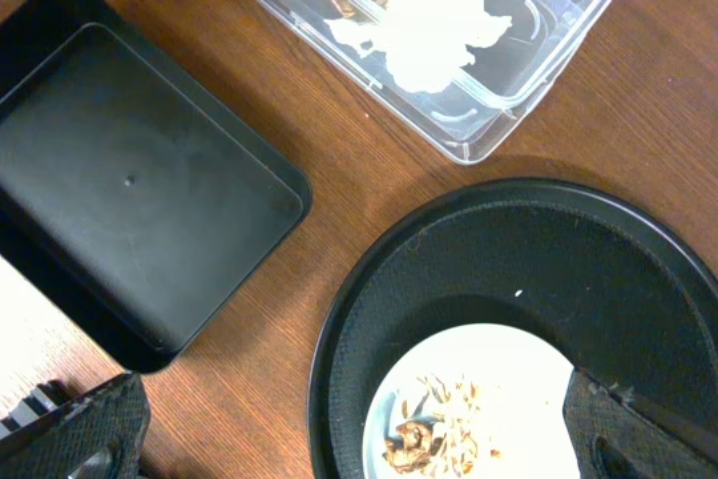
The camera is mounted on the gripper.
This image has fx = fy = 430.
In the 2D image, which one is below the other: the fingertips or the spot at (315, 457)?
The spot at (315, 457)

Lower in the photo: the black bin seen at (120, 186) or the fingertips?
The fingertips

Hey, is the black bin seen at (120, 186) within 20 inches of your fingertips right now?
Yes

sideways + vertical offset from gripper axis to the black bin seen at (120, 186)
7.7 inches to the left; 1.7 inches down

